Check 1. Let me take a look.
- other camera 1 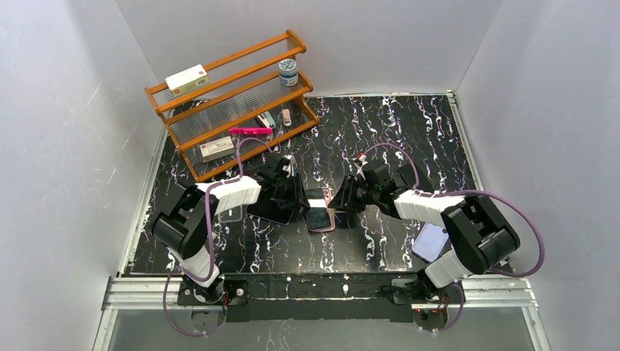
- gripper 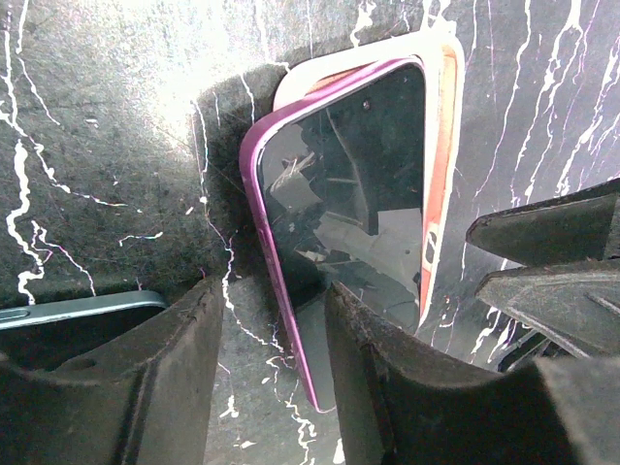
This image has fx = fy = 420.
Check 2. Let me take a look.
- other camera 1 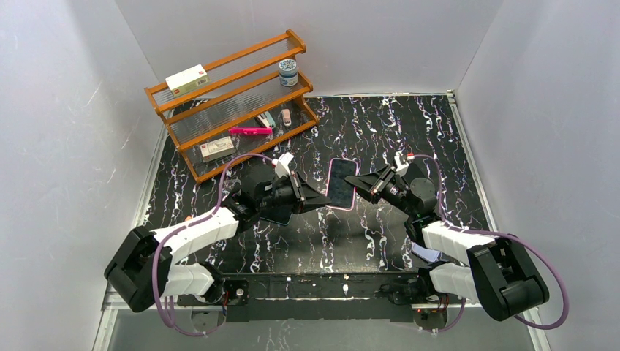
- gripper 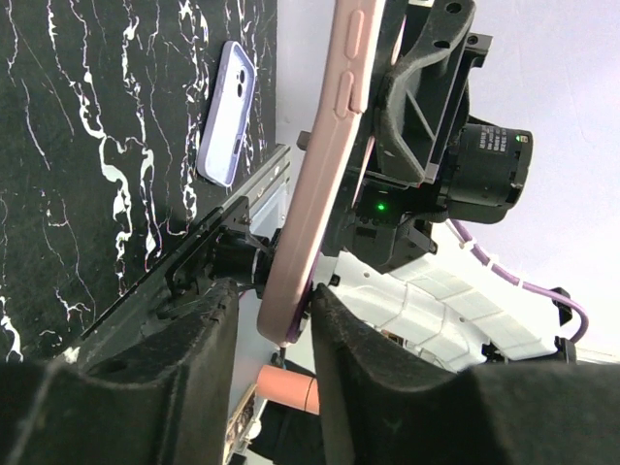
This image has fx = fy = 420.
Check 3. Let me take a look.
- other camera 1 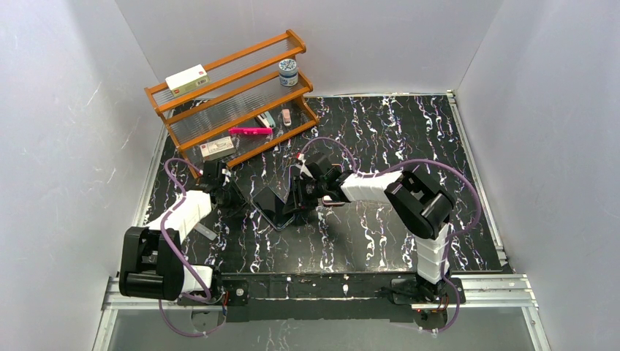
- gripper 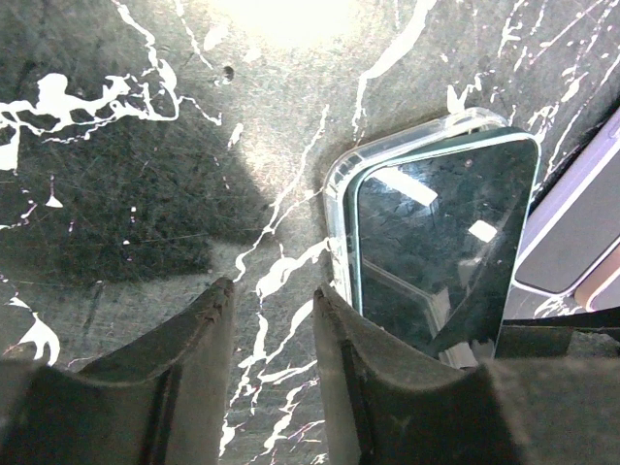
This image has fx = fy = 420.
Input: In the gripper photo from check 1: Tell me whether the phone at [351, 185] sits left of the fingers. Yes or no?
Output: No
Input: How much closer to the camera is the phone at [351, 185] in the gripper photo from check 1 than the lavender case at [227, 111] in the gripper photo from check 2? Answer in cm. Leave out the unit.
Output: 34.1
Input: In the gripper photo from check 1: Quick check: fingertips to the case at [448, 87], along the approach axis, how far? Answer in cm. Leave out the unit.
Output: 7.2
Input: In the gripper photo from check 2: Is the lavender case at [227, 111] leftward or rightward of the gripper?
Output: left
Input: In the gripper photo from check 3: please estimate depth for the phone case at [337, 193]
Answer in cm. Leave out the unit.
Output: 14.8
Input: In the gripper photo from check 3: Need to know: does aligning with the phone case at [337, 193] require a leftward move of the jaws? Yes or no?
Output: No
